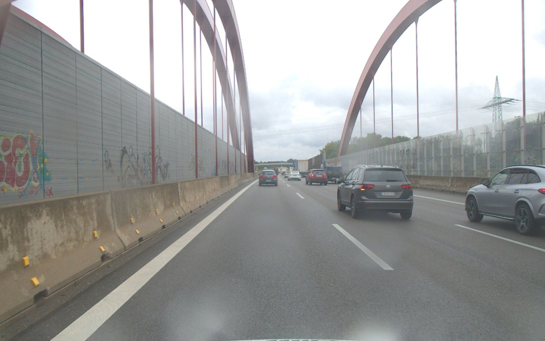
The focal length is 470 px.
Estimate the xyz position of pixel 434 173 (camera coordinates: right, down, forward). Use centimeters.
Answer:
(1359, 23, 3894)

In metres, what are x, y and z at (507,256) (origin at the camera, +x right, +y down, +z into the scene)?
(4.22, 1.46, 8.32)

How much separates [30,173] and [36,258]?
20.0 feet

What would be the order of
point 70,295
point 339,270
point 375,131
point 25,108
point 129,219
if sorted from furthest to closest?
point 375,131, point 25,108, point 129,219, point 339,270, point 70,295

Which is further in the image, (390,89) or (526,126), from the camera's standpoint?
(390,89)

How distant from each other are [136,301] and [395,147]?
4797 centimetres

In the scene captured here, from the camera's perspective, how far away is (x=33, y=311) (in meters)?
4.83

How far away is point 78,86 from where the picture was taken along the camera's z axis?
43.9 feet

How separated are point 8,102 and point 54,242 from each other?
17.8 ft

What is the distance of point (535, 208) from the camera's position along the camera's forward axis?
1082cm

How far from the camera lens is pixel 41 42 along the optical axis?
36.7 ft

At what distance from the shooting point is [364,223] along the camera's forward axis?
13128mm

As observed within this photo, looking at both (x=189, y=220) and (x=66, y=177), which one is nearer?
(x=66, y=177)

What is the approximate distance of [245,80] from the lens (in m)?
69.8

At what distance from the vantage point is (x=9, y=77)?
9860 mm

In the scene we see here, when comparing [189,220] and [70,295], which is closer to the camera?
[70,295]

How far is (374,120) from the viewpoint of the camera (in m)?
66.6

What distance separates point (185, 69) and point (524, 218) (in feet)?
98.9

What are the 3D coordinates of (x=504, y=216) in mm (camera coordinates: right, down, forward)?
(6125, 1147, 12241)

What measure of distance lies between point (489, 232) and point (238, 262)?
705 centimetres

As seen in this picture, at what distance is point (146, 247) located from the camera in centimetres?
907

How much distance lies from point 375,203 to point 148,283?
804 centimetres

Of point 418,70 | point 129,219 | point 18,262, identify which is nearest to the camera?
point 18,262
